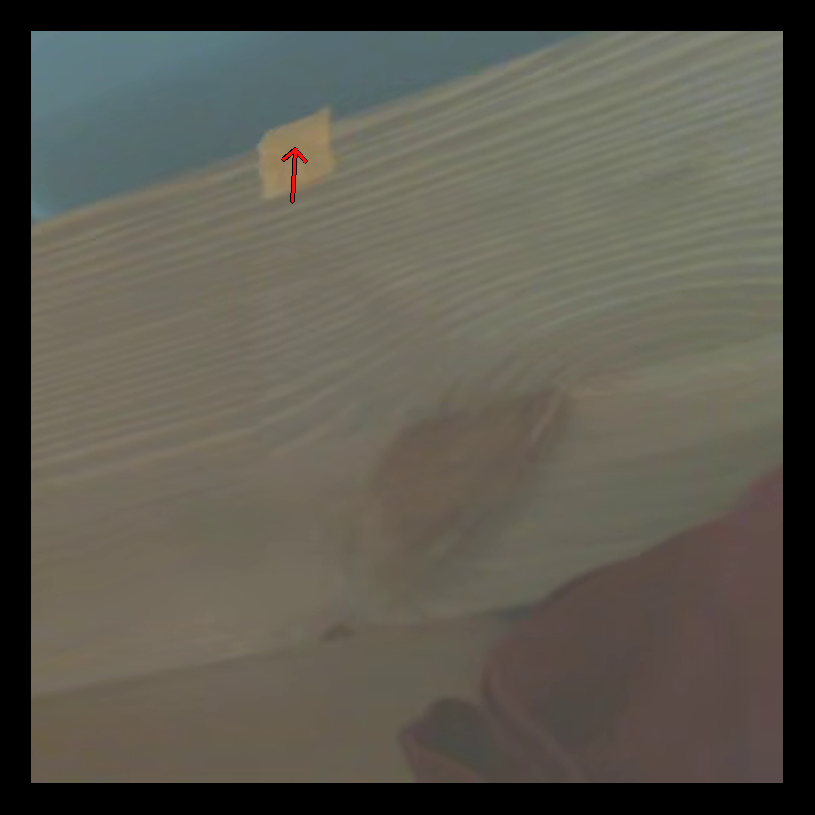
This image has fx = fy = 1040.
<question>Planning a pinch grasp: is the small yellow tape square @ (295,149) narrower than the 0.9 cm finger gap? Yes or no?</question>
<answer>No</answer>
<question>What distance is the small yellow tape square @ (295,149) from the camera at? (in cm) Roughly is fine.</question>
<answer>29 cm</answer>
